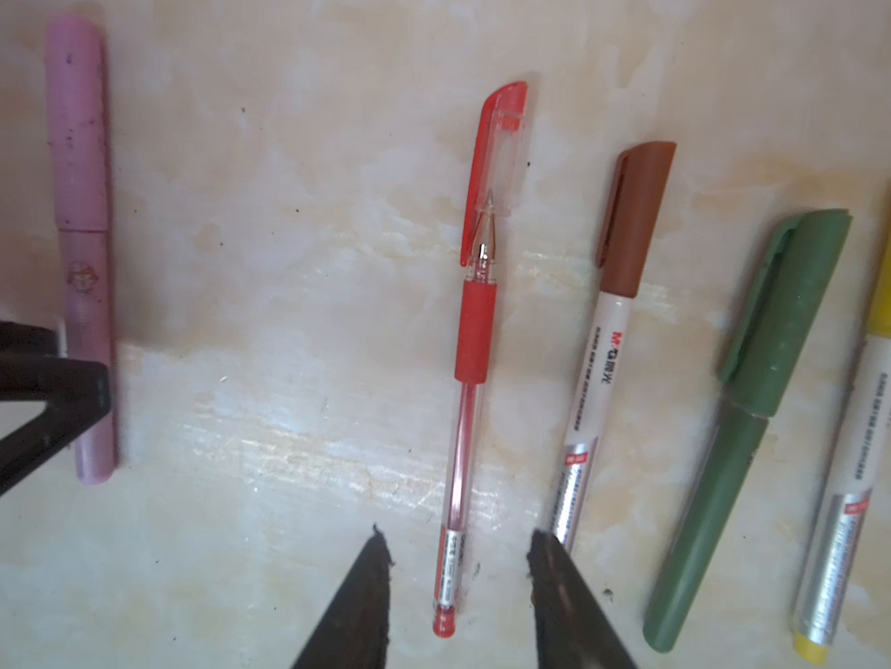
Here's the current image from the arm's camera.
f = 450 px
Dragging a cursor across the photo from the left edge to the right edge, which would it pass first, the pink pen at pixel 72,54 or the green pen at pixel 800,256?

The pink pen

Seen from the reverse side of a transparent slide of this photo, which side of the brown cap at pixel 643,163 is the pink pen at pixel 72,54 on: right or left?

Right

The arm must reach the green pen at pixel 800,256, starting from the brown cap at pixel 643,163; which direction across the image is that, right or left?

Right

